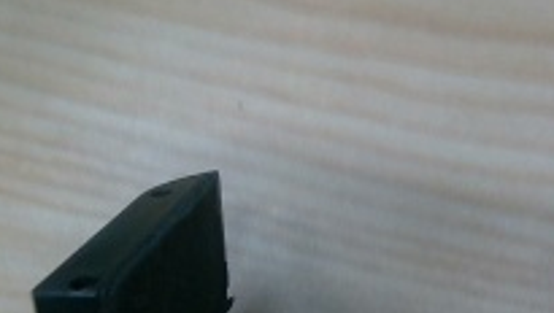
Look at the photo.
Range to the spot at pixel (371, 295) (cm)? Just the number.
10.7

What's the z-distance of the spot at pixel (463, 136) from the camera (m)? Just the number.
0.124

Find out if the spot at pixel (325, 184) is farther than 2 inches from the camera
yes

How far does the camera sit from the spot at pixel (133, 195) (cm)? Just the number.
12.6

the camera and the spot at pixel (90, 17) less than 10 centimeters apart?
no

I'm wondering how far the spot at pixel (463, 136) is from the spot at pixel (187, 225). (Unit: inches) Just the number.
2.7

